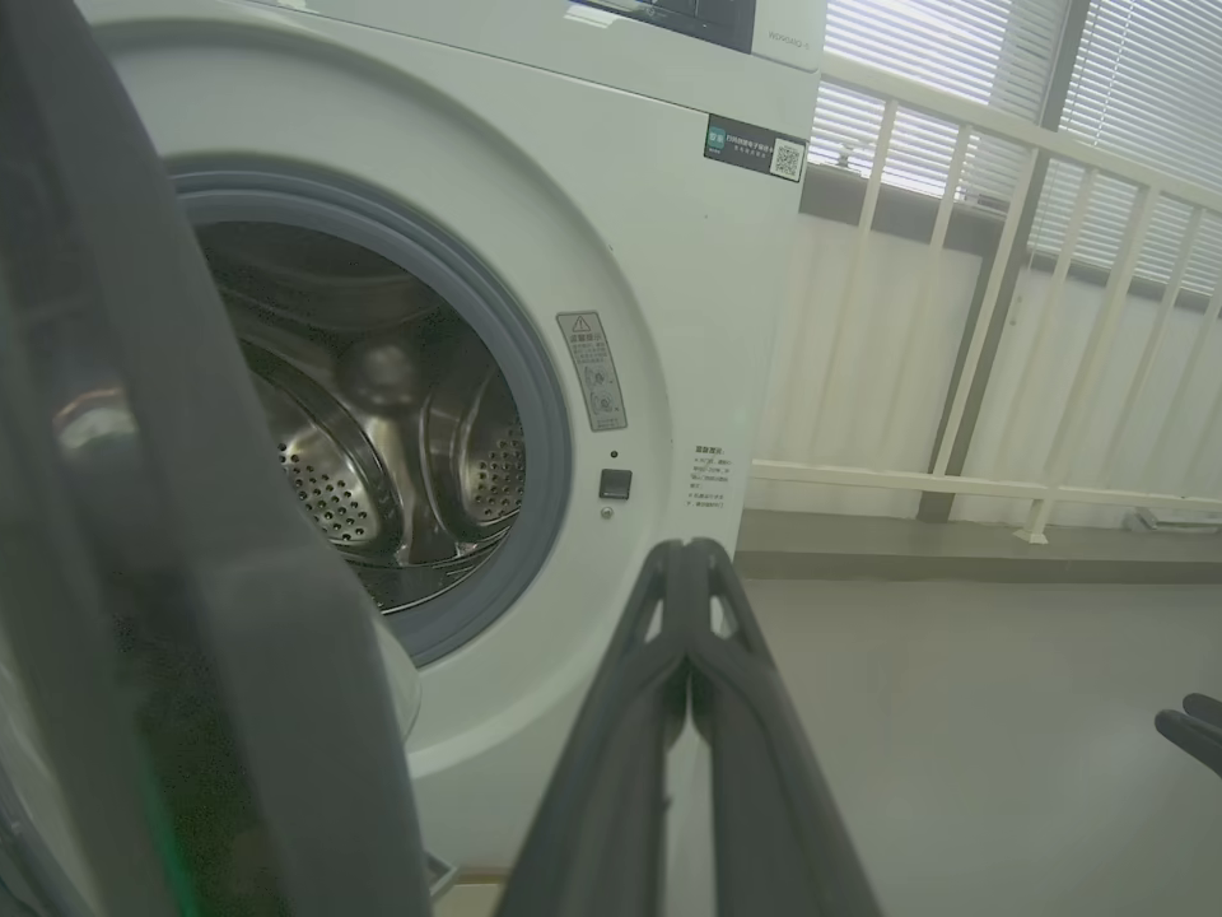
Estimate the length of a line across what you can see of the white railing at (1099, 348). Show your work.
Actual size ≈ 81.9 cm
Edge pixels: (1064, 502), (1142, 165)
Size in pixels = √((1142 - 1064)² + (502 - 165)²) = 346 px
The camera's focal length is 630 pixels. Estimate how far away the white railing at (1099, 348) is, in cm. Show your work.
Distance from the camera = focal length × actual size / size in pixels = 630 × 81.9 / 346 = 149.1 cm
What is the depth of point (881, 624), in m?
1.241
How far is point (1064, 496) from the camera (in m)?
1.629
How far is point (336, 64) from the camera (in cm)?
31.1
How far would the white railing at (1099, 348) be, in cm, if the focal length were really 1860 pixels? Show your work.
Distance from the camera = focal length × actual size / size in pixels = 1860 × 81.9 / 346 = 440.3 cm
